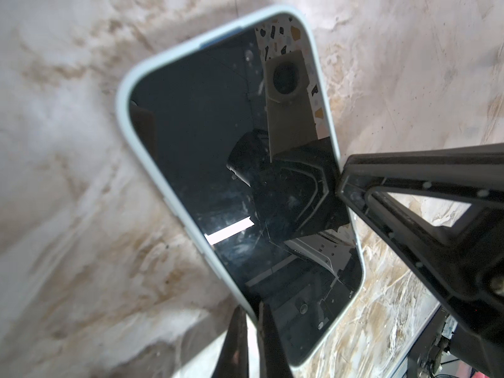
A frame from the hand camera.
### Which way, up or down in its own camera frame, should the end effector shift to point directly at the phone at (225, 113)?
Move up in the image.

### Where along the depth axis is the phone, counting from the camera?
It's about 0.075 m away.

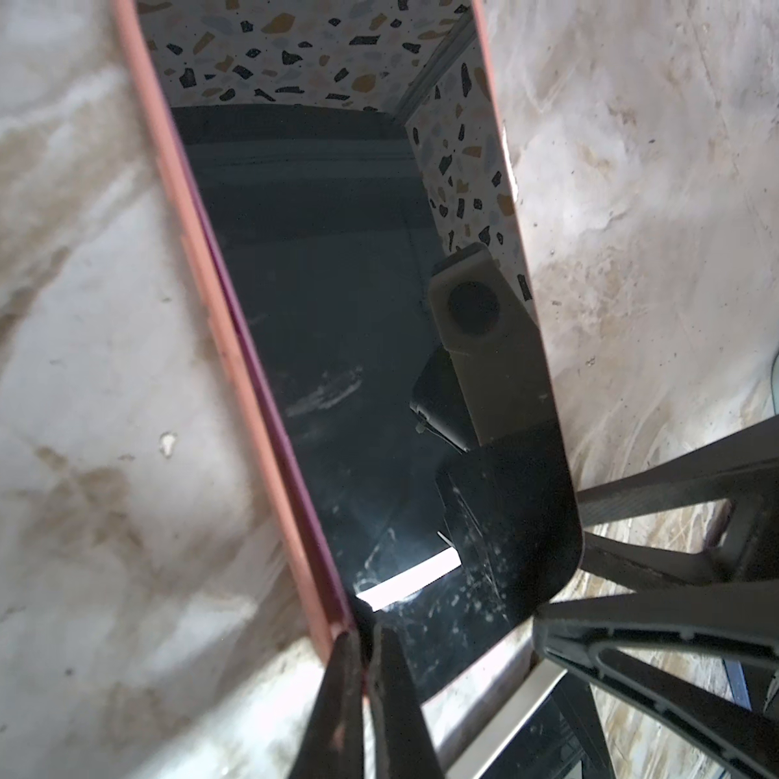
### Where along the depth axis is the salmon-pink phone case at (325, 604), counting from the camera?
It's about 0.098 m away.

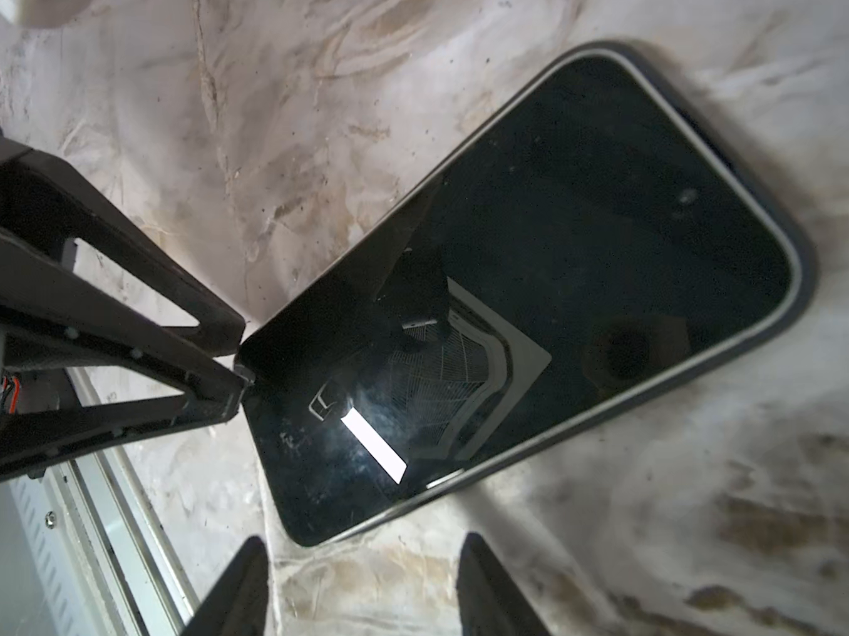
### Where along the depth axis is the phone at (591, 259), counting from the camera?
It's about 0.104 m away.

